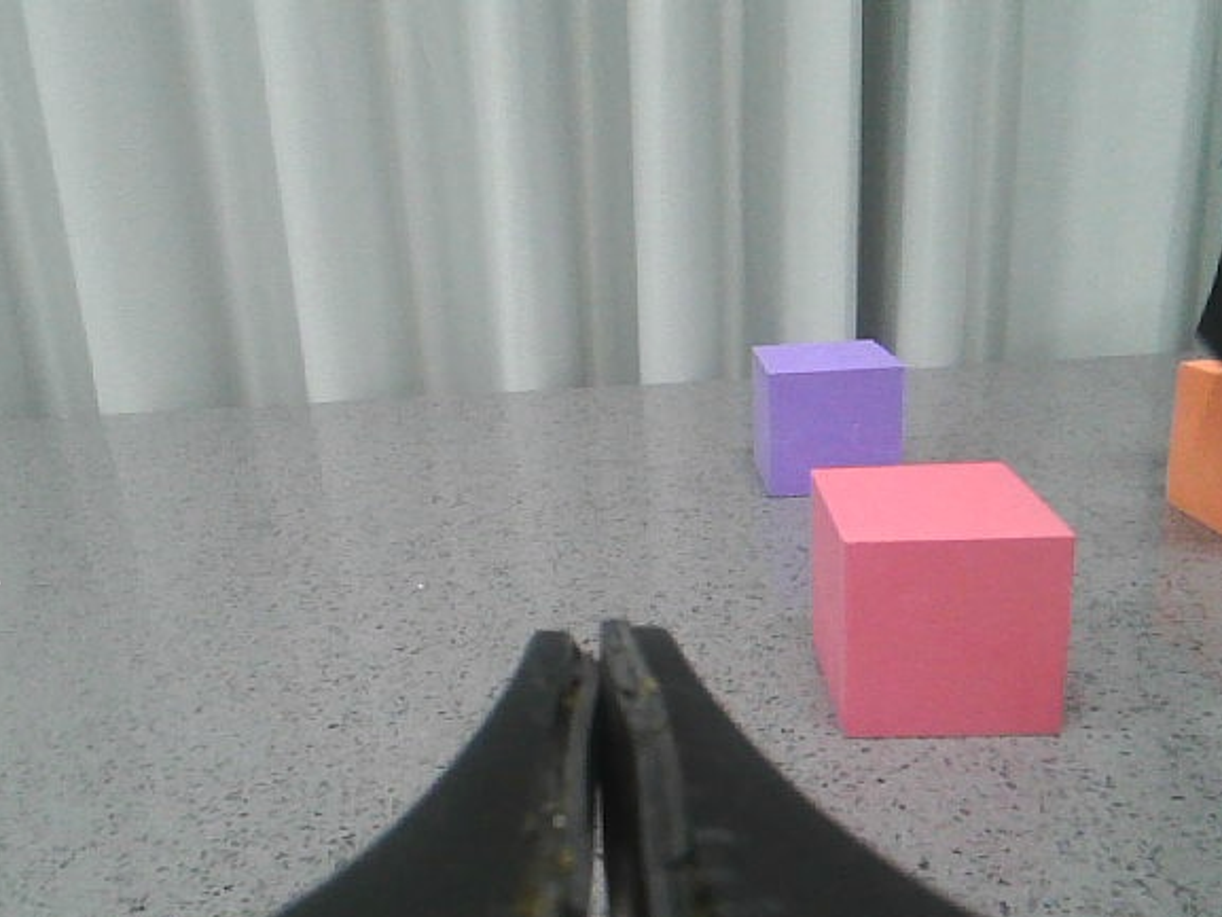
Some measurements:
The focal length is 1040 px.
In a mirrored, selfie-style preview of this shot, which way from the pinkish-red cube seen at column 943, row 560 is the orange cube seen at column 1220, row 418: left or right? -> left
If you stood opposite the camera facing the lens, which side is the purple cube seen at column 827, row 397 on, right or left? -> left
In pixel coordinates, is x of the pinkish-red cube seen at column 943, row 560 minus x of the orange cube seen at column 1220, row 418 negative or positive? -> negative
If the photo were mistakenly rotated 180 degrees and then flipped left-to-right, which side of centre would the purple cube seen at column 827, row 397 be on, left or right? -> right
